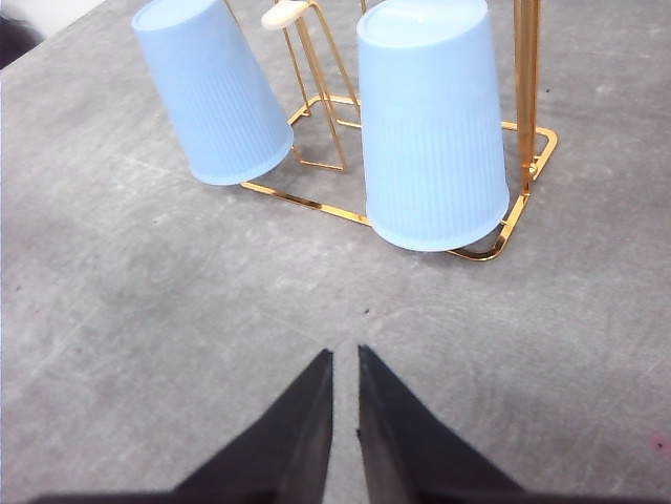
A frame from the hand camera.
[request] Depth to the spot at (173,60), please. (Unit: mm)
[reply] 280 mm.
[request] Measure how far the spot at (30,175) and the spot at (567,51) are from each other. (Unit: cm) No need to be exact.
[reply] Just about 54 cm.
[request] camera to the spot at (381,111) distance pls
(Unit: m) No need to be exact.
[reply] The spot at (381,111) sits about 0.22 m away.
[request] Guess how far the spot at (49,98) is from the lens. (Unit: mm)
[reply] The depth is 619 mm.
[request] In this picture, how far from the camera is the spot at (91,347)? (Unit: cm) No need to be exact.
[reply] That's 33 cm.
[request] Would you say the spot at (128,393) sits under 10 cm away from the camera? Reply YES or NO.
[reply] NO
